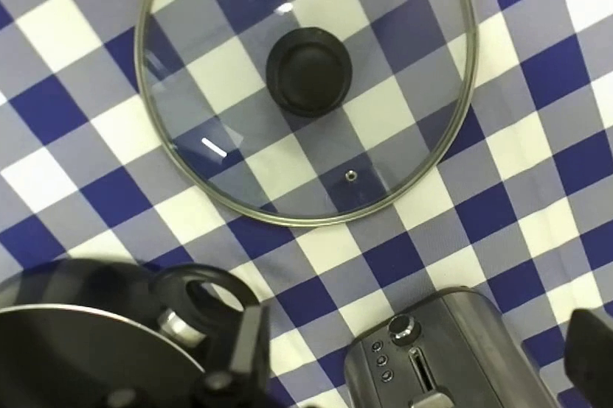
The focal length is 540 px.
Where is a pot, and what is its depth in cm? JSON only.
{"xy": [88, 328], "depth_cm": 49.6}
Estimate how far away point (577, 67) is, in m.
0.425
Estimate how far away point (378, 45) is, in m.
0.409
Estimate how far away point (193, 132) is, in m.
0.433
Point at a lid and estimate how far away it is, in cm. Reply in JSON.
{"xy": [305, 90], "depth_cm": 37.2}
